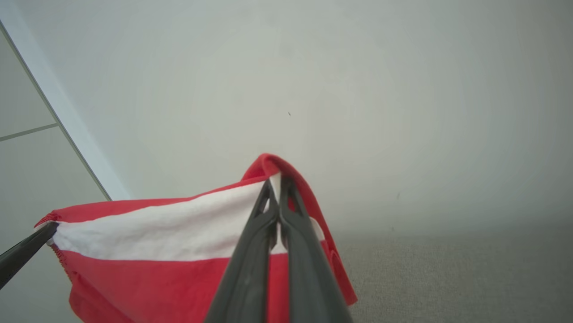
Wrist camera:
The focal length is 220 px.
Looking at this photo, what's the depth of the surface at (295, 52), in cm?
approx. 35 centimetres
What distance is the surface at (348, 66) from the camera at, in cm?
approx. 34 centimetres
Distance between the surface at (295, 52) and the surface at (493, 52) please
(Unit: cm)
approx. 27 centimetres
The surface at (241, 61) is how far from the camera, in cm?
approx. 38 centimetres
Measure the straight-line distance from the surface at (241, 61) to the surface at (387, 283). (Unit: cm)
approx. 39 centimetres
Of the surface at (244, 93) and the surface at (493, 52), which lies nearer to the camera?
the surface at (493, 52)
